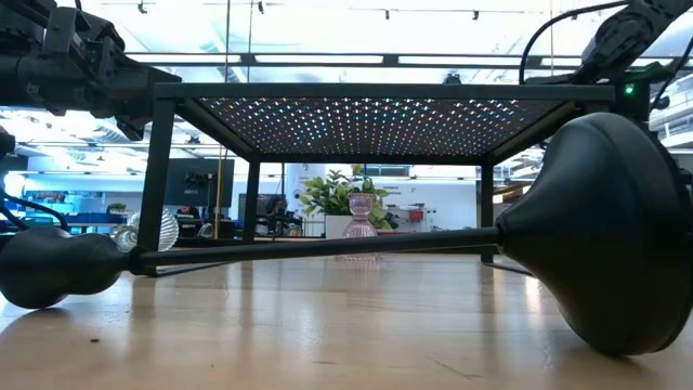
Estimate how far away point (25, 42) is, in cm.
39.0
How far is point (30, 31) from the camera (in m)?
0.386
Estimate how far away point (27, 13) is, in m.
0.383
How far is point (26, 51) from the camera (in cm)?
39.6
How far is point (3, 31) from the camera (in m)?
0.368
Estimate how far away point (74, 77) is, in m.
0.333
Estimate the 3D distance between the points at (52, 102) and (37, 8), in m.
0.111
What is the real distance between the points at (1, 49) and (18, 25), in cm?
4.1
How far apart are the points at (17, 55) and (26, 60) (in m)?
0.013
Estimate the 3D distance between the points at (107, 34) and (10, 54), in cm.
9.5
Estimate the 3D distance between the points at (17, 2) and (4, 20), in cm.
2.5
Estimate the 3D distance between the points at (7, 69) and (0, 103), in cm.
4.2
